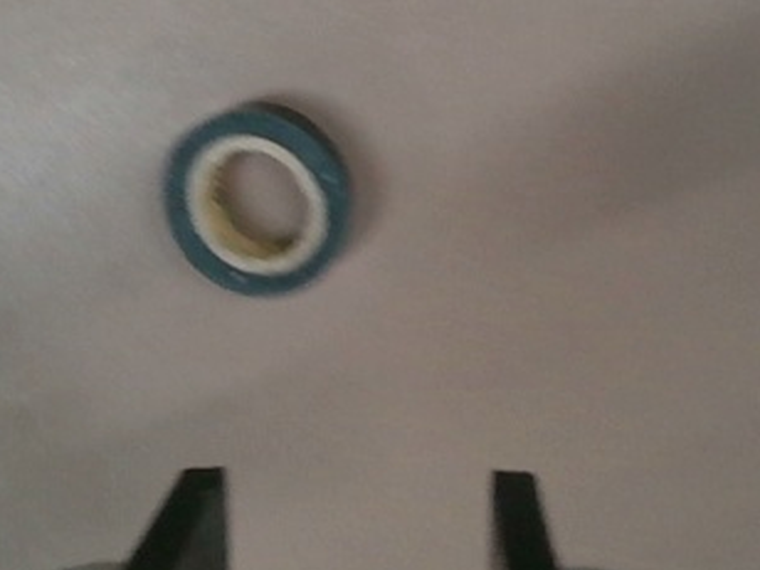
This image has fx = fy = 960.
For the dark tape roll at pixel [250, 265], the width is 52 millimetres.
